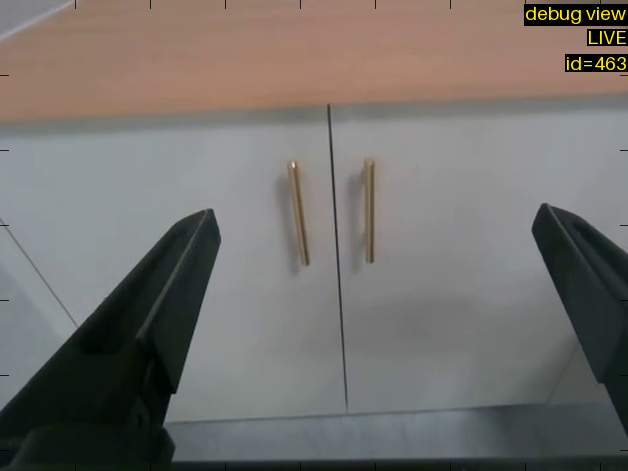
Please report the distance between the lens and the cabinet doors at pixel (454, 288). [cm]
about 56.8cm
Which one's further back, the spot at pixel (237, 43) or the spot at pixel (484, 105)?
the spot at pixel (237, 43)
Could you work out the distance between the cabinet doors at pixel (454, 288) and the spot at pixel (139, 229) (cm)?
about 40.5cm
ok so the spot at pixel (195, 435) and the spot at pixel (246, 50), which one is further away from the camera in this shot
the spot at pixel (195, 435)
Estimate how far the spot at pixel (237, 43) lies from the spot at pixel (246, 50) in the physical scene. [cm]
about 3.3cm
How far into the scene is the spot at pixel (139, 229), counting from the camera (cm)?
about 50.8cm
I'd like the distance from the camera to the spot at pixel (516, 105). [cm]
about 38.8cm
